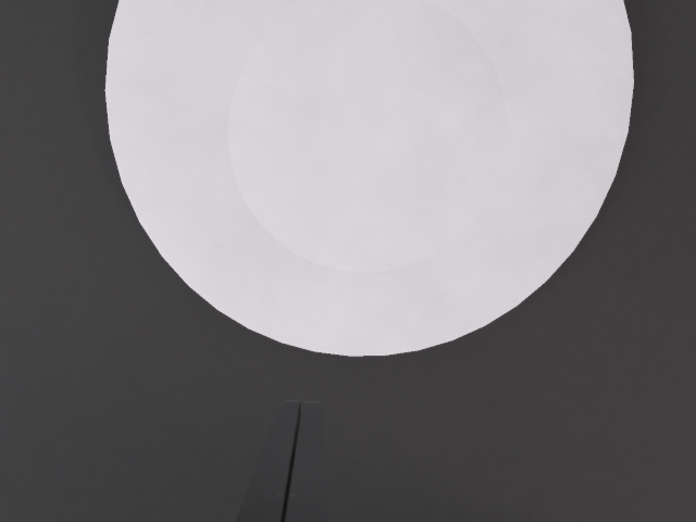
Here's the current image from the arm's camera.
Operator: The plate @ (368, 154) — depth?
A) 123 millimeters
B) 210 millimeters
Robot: B) 210 millimeters
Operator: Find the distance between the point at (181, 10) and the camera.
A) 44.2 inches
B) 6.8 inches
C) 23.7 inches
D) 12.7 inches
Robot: B) 6.8 inches
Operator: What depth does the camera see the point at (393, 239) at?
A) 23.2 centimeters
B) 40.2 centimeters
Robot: A) 23.2 centimeters
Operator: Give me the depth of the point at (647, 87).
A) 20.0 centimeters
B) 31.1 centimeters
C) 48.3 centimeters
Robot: A) 20.0 centimeters
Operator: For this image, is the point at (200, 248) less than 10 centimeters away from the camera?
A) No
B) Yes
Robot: A) No
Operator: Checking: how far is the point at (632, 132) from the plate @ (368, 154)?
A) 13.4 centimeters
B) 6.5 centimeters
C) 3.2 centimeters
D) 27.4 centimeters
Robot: A) 13.4 centimeters
